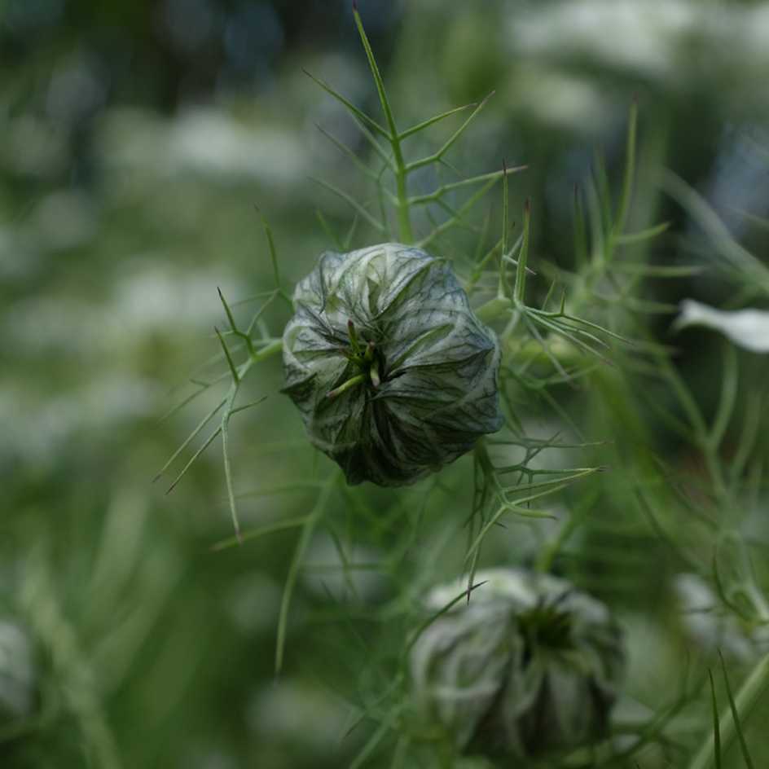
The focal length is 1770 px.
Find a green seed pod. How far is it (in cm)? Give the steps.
Pixel: (389, 363)
Edges: (349, 254), (430, 471)
Size in the image = sqrt((430 - 349)**2 + (471 - 254)**2) = 232 px
Physical size ~ 2.0 cm
Depth = focal length * physical size / size in the image = 1770 * 2.0 / 232 = 15.3 cm
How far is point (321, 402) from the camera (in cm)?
15.5
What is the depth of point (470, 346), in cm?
15.2
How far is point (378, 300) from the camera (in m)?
0.152
